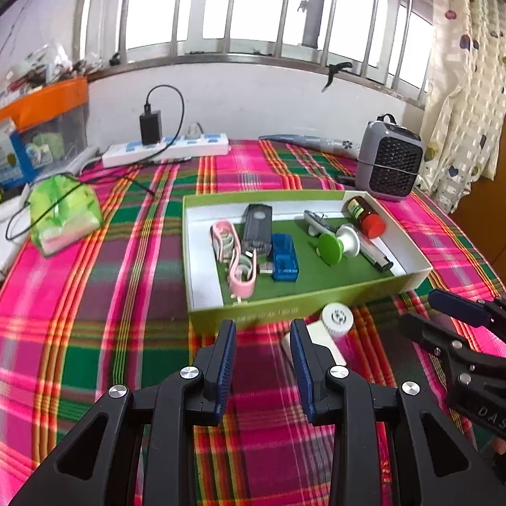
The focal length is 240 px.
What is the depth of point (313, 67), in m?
0.488
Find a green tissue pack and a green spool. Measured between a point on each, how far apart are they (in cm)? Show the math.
Green tissue pack: pixel (62, 211), depth: about 20.1 cm
Green spool: pixel (334, 243), depth: about 22.0 cm
Difference across the image: about 30.0 cm
Depth difference = 22.0 - 20.1 = 1.9 cm
Straight-line distance = sqrt(difference across the image^2 + depth difference^2) = sqrt(30.0^2 + 1.9^2) = 30.1 cm
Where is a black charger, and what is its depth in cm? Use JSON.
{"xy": [150, 127], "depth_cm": 36.2}
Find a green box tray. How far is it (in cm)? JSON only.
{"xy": [300, 308], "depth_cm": 17.8}
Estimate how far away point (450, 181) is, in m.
0.714
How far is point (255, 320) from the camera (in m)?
0.175
